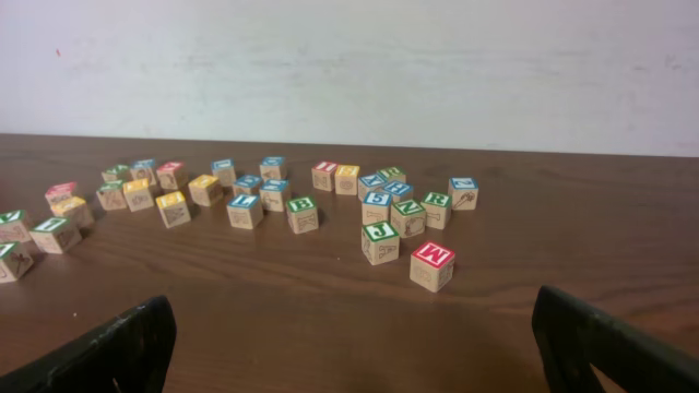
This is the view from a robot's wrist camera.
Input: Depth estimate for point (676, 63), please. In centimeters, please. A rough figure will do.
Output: approx. 48 cm
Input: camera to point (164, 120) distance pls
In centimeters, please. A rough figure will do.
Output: approx. 69 cm
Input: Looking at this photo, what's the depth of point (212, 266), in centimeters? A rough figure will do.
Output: approx. 37 cm
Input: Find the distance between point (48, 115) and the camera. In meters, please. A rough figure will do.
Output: approx. 0.74 m
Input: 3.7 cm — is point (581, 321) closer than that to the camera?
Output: no
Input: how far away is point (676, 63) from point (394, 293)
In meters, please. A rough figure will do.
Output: approx. 0.51 m
